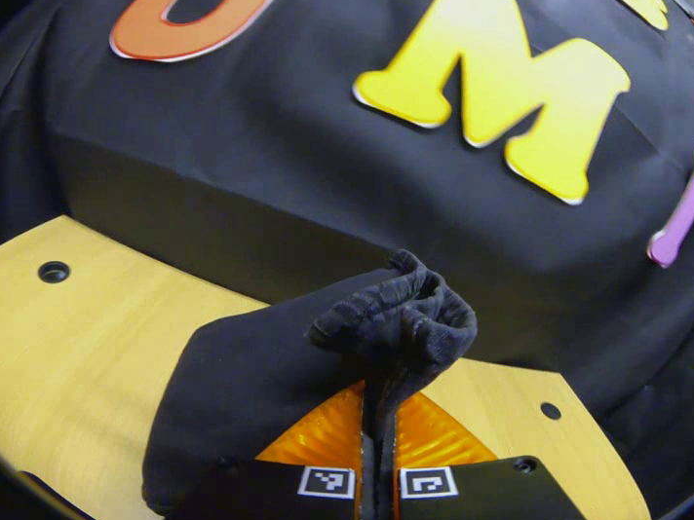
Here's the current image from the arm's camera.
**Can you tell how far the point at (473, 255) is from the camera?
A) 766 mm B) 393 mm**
B

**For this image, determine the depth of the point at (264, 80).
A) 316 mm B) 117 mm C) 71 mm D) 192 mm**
A

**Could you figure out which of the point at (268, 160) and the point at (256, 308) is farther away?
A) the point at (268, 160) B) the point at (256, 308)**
B

